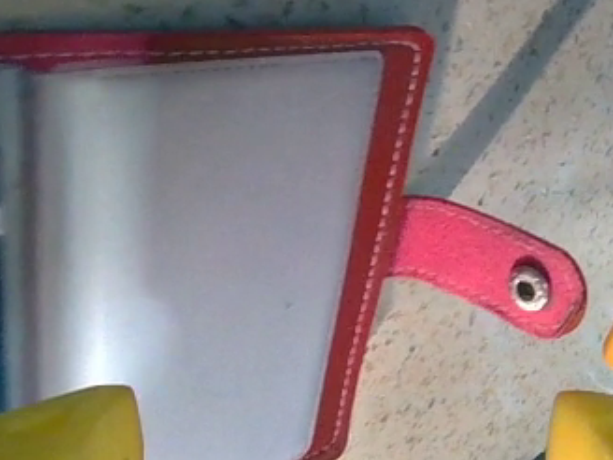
How much should the hand move in the plane normal to the approach direction to point right at the small red folding wallet? (Unit: cm) Answer: Left: 2.2 cm / up: 1.1 cm.
Distance the end effector must still advance to draw even with the small red folding wallet? (Unit: cm) Answer: 3.3 cm.
Tell me how much farther the gripper must advance to line up with the red card holder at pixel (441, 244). (Unit: cm) Answer: 7.3 cm.
